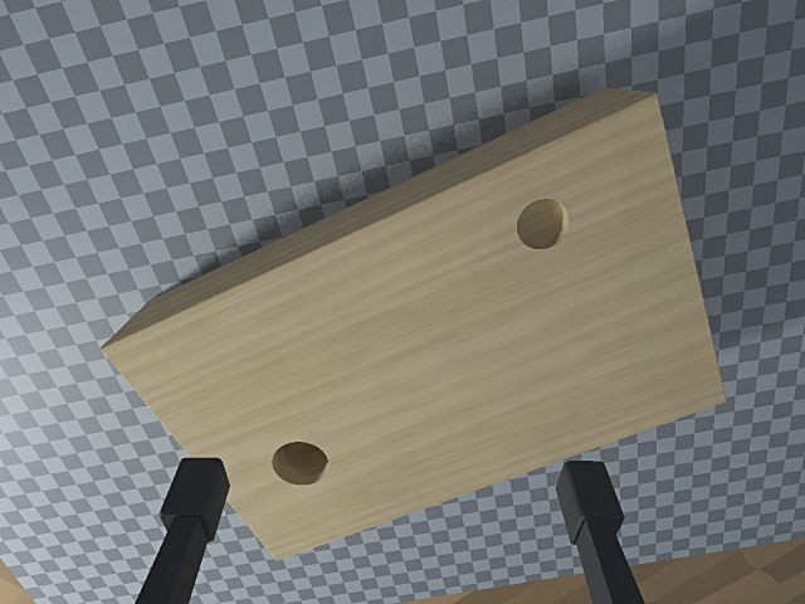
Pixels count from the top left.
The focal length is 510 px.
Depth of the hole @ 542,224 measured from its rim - 6 millimeters
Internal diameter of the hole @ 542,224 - 18 millimeters
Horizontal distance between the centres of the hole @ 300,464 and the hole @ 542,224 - 136 millimeters
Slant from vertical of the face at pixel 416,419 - 90 deg
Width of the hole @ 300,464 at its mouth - 24 millimeters
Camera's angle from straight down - 25 deg
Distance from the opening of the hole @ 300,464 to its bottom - 21 millimeters
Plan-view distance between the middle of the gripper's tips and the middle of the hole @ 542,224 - 68 millimeters
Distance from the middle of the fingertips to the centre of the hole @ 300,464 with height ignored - 70 millimeters
